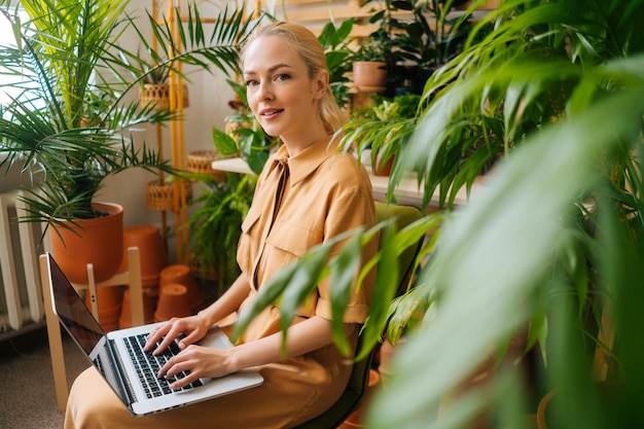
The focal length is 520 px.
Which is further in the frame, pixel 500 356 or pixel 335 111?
pixel 335 111

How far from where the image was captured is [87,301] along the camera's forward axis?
1941 millimetres

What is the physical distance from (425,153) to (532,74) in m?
0.22

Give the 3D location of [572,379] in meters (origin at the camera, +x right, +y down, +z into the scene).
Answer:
(0.13, 0.09, 0.28)

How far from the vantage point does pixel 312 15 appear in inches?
98.2

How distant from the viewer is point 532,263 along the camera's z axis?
9.3 inches

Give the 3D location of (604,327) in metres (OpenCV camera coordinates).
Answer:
(0.58, 0.23, 1.08)

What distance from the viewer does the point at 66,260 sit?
5.33 ft

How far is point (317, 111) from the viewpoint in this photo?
130 centimetres

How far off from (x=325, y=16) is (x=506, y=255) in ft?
7.88

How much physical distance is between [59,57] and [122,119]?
31 cm

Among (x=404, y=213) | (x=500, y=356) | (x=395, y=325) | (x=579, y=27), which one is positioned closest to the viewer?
(x=500, y=356)

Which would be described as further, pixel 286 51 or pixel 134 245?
pixel 134 245

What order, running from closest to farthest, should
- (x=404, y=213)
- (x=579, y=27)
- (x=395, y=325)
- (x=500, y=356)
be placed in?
(x=500, y=356) → (x=579, y=27) → (x=395, y=325) → (x=404, y=213)

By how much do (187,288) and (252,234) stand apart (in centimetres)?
126

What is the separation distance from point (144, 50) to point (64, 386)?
5.51 feet

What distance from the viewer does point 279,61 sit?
1200mm

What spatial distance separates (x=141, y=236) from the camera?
249 centimetres

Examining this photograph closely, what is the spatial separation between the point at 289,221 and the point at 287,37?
0.43 meters

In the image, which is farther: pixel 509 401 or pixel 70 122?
pixel 70 122

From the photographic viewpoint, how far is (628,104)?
0.28 m

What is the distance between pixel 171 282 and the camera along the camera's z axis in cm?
243

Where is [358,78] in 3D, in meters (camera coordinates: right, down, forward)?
(0.14, -0.53, 2.05)
